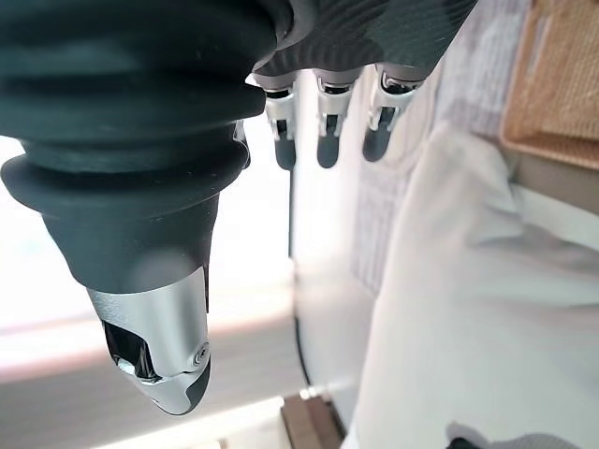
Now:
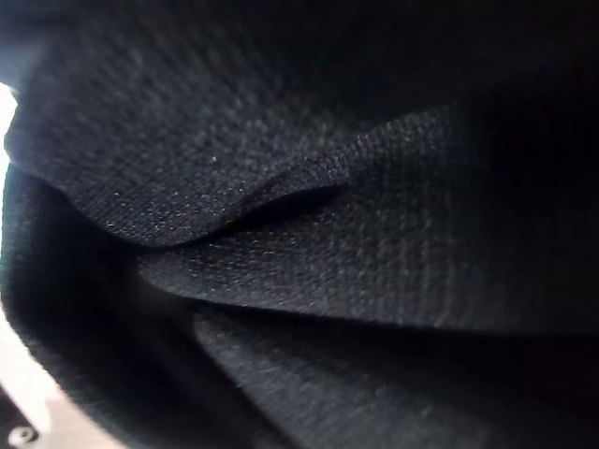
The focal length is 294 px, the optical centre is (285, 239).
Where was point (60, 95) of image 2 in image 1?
out of view
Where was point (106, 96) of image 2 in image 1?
out of view
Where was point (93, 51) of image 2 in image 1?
out of view
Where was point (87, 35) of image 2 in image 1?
out of view
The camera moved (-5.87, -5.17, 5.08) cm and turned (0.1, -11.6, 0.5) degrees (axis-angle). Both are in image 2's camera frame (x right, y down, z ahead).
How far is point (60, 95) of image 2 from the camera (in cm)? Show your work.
In image 1: out of view, so can't triangulate
Depth by eye: about 7.8 cm
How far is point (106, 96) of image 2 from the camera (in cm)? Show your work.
In image 1: out of view, so can't triangulate
Depth by eye: about 7.7 cm
